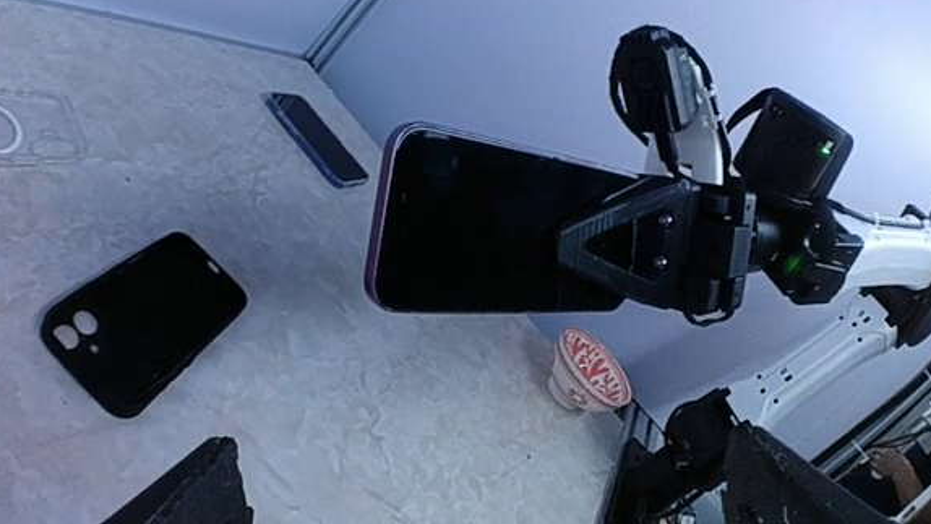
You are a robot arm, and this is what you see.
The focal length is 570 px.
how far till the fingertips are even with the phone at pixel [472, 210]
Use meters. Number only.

0.130

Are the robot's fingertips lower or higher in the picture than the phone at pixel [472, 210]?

lower

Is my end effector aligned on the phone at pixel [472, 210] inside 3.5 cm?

yes

